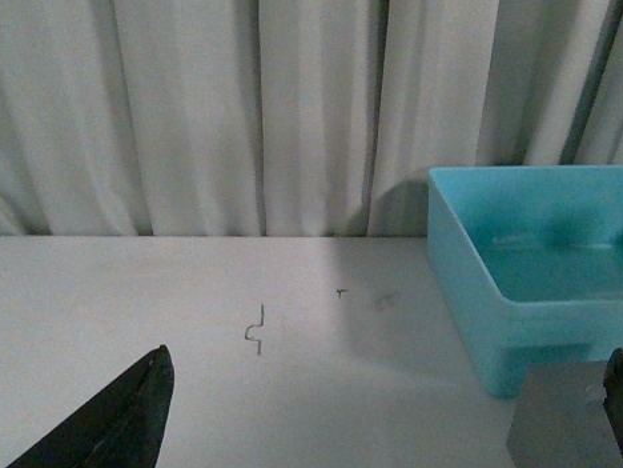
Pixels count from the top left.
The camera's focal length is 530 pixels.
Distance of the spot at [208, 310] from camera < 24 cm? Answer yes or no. no
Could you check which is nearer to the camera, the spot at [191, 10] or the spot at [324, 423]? the spot at [324, 423]
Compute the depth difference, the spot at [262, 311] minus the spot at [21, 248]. -9.3 cm
